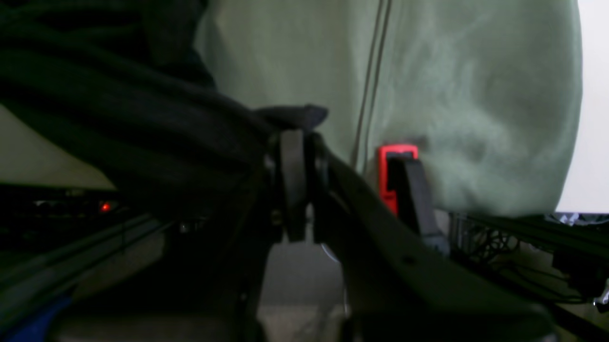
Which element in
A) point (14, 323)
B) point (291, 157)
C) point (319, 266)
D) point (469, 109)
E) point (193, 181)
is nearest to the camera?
point (291, 157)

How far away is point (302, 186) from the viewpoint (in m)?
0.102

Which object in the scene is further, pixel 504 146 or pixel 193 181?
pixel 504 146

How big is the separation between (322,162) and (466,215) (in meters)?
1.053

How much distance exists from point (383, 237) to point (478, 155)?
182 mm

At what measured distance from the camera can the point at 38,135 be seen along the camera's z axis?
0.534ft

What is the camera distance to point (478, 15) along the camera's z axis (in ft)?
0.663

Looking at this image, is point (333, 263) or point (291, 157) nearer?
point (291, 157)

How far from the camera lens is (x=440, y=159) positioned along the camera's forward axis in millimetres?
199

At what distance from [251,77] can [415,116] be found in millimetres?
124

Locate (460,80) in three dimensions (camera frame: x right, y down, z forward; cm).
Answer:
(12.0, -7.0, 20.0)

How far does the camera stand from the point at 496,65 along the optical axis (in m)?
0.203

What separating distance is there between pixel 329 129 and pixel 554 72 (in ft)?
0.613

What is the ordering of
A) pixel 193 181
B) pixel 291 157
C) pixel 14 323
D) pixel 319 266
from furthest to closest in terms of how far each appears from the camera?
pixel 319 266 → pixel 14 323 → pixel 193 181 → pixel 291 157

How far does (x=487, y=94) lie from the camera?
203mm

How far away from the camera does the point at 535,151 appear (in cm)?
20.4

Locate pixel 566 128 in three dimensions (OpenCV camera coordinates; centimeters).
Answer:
(20.7, -3.4, 20.3)

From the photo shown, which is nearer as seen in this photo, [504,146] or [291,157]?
[291,157]

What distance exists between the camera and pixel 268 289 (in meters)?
0.953

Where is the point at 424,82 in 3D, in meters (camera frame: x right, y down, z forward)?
(0.091, -0.068, 0.197)

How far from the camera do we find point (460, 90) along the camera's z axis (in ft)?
0.658

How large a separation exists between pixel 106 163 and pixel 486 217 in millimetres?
1069

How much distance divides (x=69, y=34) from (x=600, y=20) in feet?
1.342
